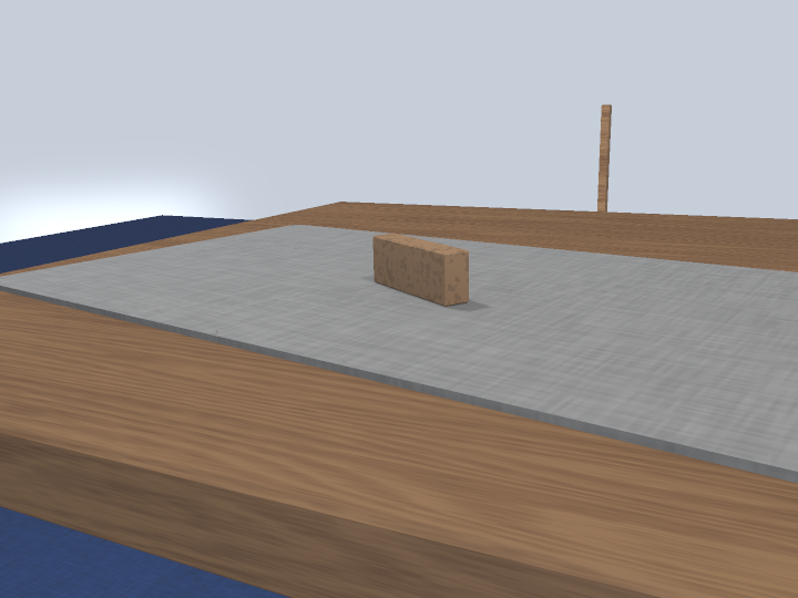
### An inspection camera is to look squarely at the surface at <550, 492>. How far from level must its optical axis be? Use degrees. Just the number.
90

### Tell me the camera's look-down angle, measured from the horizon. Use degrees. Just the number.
14

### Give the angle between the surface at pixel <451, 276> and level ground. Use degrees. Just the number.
90

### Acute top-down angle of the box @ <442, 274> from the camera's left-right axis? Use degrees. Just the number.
59

